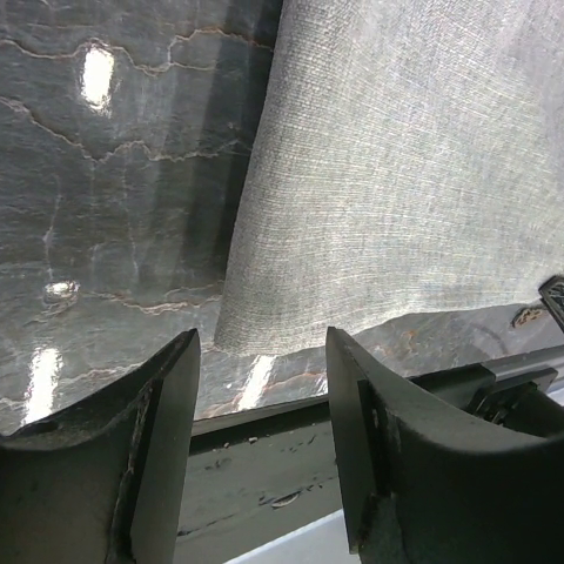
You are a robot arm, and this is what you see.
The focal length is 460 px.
| the cloth located at <420, 179> sideways distance from gripper | 0.07 metres right. |
| the cloth located at <420, 179> distance along gripper axis | 0.08 metres. |
